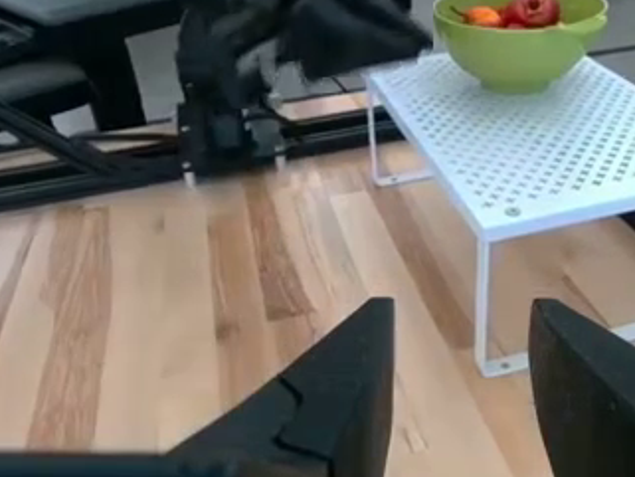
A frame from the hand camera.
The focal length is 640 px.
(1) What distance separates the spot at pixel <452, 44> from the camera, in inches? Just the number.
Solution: 20.7
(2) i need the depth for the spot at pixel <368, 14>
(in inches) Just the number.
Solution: 16.4
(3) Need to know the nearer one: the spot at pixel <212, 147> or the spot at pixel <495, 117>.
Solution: spot at pixel <495, 117>
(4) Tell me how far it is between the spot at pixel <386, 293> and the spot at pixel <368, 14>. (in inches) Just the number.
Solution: 9.6
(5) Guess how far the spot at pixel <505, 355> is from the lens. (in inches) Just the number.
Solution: 19.0
